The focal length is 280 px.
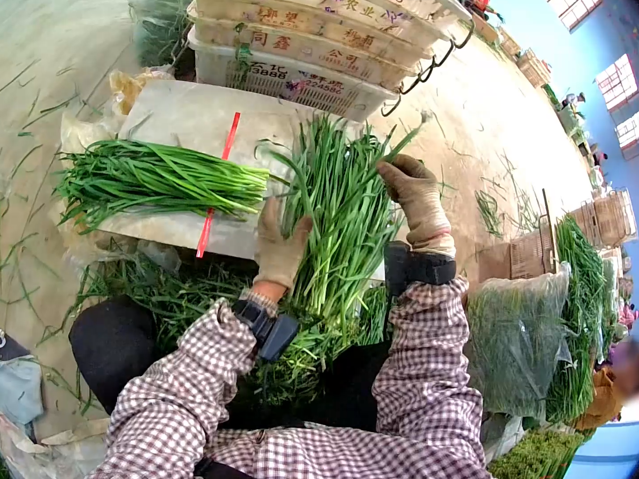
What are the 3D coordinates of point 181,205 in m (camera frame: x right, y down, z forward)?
(-0.252, -0.064, 0.457)

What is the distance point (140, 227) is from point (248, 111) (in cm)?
36.0

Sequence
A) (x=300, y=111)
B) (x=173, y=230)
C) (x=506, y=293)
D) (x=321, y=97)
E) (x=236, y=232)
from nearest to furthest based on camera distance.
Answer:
(x=173, y=230) < (x=236, y=232) < (x=300, y=111) < (x=321, y=97) < (x=506, y=293)

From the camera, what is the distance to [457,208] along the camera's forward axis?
128.3cm

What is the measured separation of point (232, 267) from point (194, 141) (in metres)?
0.296

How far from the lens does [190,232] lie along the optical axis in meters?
0.467

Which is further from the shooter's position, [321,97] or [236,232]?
[321,97]

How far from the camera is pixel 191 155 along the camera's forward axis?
45.8 cm

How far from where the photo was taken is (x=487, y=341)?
91.9cm

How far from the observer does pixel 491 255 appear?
1.319 m

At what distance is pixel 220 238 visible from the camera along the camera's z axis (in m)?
0.493

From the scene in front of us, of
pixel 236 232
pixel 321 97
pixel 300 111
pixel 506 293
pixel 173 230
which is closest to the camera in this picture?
pixel 173 230

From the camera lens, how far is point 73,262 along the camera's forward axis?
567mm

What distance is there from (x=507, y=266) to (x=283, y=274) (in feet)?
5.170

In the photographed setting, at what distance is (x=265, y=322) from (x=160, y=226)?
275mm

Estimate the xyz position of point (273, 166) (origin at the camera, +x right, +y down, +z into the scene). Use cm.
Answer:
(-9.6, -15.9, 57.3)

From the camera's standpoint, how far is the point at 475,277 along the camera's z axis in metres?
1.214

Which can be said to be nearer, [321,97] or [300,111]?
[300,111]

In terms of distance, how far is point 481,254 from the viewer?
4.200ft

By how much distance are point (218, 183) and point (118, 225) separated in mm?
217

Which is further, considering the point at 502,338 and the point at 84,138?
the point at 502,338

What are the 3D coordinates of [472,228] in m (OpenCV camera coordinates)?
(0.817, -0.060, 1.297)

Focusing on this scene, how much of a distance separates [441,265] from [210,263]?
1.538ft
